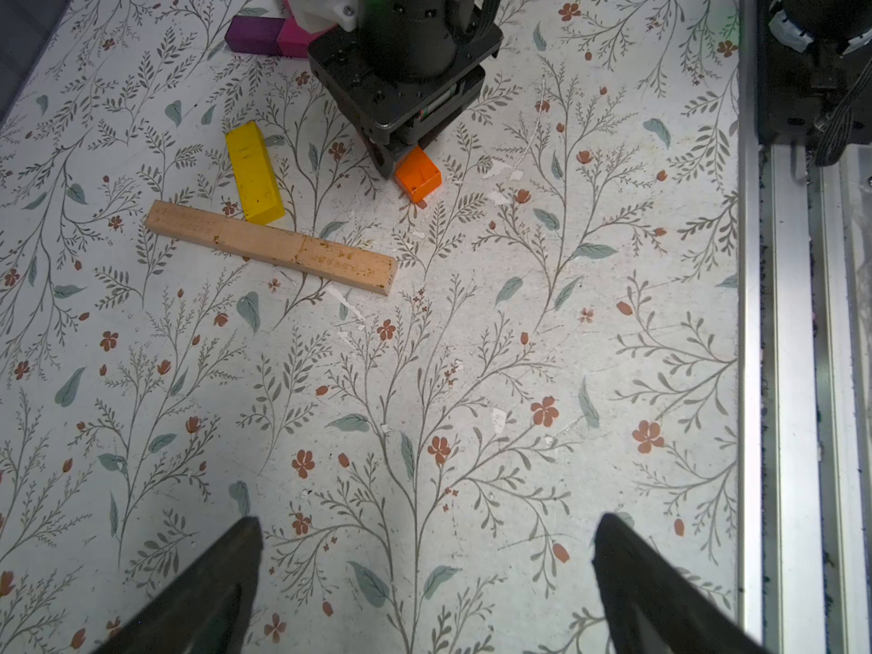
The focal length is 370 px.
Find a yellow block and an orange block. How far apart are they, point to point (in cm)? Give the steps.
Yellow block: pixel (254, 173), depth ≈ 30.7 cm
Orange block: pixel (417, 175), depth ≈ 28.3 cm
Difference in the image plane ≈ 13.7 cm
Depth difference = 30.7 - 28.3 = 2.4 cm
Straight-line distance = √(difference in the image plane² + depth difference²) = √(13.7² + 2.4²) = 13.9 cm
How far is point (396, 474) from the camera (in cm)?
24.4
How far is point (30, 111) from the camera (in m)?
0.386
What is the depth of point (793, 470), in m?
0.215
